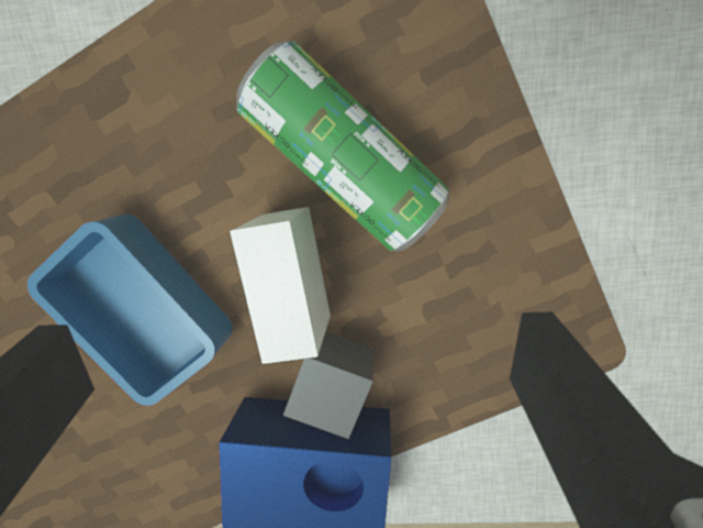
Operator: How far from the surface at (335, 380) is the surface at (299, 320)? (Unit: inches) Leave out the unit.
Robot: 2.2
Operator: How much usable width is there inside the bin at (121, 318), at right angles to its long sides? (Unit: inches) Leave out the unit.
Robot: 2.6
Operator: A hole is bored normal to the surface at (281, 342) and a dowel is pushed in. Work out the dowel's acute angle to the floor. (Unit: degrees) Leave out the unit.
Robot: 90
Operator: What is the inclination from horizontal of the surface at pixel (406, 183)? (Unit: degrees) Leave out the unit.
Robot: 27
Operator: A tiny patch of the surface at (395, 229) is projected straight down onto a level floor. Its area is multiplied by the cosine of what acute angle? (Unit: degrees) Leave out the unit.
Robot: 27
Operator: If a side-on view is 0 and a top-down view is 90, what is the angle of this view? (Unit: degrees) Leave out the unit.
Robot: 75
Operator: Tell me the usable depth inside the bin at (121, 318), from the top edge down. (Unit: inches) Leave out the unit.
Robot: 1.2
